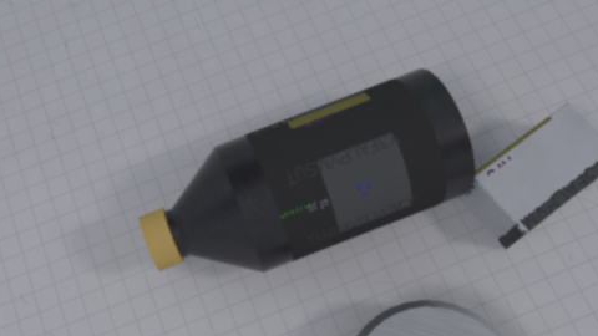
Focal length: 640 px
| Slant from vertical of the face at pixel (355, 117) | 71° |
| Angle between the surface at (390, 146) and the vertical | 75° |
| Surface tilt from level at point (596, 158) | 0° |
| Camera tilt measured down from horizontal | 68° |
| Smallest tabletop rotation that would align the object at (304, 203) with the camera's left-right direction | 22° |
